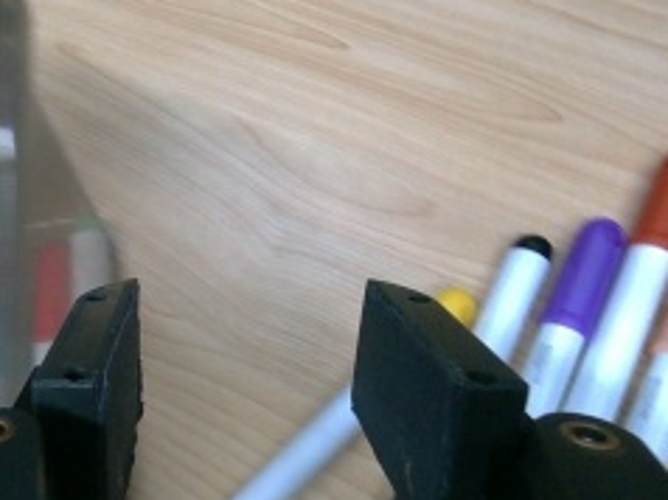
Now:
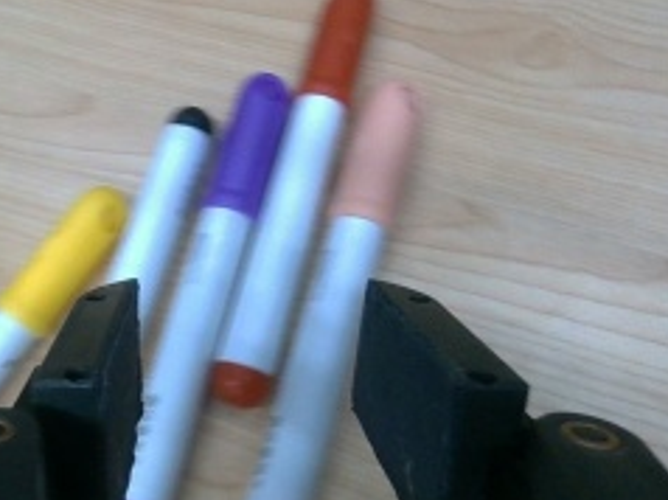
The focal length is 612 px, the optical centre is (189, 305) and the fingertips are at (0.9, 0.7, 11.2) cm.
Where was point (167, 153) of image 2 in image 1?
[513, 271]
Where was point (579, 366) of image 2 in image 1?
out of view
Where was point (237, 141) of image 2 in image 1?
[577, 273]
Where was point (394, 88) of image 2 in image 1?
out of view
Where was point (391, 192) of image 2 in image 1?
out of view
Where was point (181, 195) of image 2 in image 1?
[524, 308]
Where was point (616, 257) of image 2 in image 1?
out of view
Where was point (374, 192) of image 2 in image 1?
out of view
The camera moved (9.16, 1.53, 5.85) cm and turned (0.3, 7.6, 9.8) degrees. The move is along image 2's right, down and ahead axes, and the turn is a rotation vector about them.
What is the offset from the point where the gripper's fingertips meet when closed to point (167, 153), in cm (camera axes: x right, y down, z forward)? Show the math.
Same point in image 1: (513, 271)
Lens distortion: small
With the camera's turn undone = (513, 271) rotated by (-0.3, -7.6, -9.8) degrees = (406, 231)
Shift in x = 406 - 167 = 239 px
Pixels from centre = 406 - 189 = 217 px
Depth = (focal length · move right - pixels from centre · move ahead) / shift = (612 · 9.16 - 217 · 5.85) / 239 = (5605.92 - 1269.45) / 239 = 4336.47 / 239 = 18.1 cm
Right of the camera = (x - centre x) · depth / focal length = (167 - 189) · 18.1 / 612 = -0.7 cm
Down from the camera = (y - centre y) · depth / focal length = (153 - 305) · 18.1 / 612 = -4.5 cm
From the fingertips = (right, down, depth) - fingertips = (-0.7, -4.5, 18.1) - (0.9, 0.7, 11.2) = (-1.6, -5.2, 6.9) cm
Between the fingers? no
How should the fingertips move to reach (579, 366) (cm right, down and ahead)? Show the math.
Same point in image 1: out of view, so can't triangulate
Depth ≈ 15.4 cm
Right of the camera = (x - centre x) · depth / focal length = (579 - 189) · 15.4 / 612 = 9.8 cm
Down from the camera = (y - centre y) · depth / focal length = (366 - 305) · 15.4 / 612 = 1.5 cm
From the fingertips = (right, down, depth) - fingertips = (9.8, 1.5, 15.4) - (0.9, 0.7, 11.2) = (8.9, 0.8, 4.2) cm
Between the fingers? no
